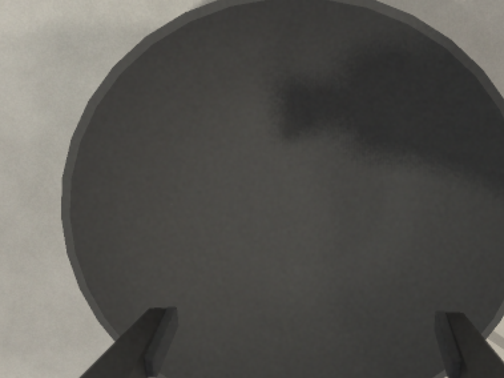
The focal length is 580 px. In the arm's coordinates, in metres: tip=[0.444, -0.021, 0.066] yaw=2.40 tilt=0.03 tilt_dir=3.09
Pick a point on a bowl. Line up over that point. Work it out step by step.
Bowl: at (298, 201)
Going straight down, the gripper lands at: (310, 175)
Offset right in the image ≈ -0.005 m
Offset up in the image ≈ -0.012 m
Image right, in the arm's axes = (cos(yaw), sin(yaw)) = (cos(2.40), sin(2.40)) = (-0.737, 0.675)
Image up, in the arm's axes = (-sin(yaw), cos(yaw)) = (-0.675, -0.737)
Move = offset right · image right + offset up · image up = -0.005 · (-0.737, 0.675) + (-0.012) · (-0.675, -0.737) = (0.012, 0.005) m
Target = tip + move = (0.444, -0.021) + (0.012, 0.005) = (0.456, -0.016) m
Distance to move = √(0.012² + 0.005²) = 0.013 m
Already lined up (within 0.02 m)? 0.013 < 0.02, so yes
